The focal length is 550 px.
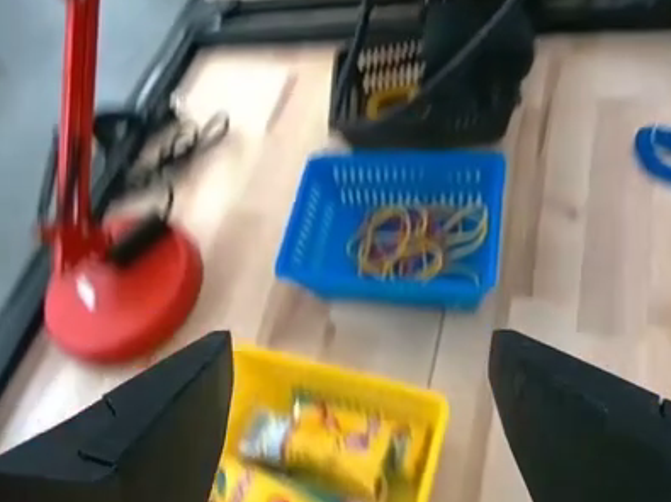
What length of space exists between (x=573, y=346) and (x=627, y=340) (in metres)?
0.033

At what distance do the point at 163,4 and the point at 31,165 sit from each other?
3.231ft

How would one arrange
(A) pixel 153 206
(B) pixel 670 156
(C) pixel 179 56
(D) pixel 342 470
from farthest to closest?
(C) pixel 179 56, (A) pixel 153 206, (B) pixel 670 156, (D) pixel 342 470

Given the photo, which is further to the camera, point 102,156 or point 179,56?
point 179,56

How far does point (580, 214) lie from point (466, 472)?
0.687ft

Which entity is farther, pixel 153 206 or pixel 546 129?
pixel 153 206

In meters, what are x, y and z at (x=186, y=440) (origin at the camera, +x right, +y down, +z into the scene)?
(-0.021, 0.027, 0.077)

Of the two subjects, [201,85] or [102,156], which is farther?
[201,85]

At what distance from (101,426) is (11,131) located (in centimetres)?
267.9

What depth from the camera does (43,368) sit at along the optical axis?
476 millimetres

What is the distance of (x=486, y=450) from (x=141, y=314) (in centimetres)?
28.3

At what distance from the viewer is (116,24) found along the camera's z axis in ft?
8.336

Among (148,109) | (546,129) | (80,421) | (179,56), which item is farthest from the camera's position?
(179,56)

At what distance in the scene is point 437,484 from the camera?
0.347 metres

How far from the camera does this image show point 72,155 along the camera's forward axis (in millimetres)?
413

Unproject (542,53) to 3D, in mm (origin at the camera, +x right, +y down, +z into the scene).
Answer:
(192, -185, 520)

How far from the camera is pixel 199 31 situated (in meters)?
0.663

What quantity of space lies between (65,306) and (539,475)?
0.468m

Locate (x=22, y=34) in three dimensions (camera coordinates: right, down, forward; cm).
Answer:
(-160.2, -110.8, 273.5)

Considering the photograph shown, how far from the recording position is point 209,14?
0.673 metres

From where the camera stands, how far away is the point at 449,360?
15.26 inches

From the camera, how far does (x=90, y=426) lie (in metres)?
0.065

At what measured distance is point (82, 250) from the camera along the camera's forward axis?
45.0 cm
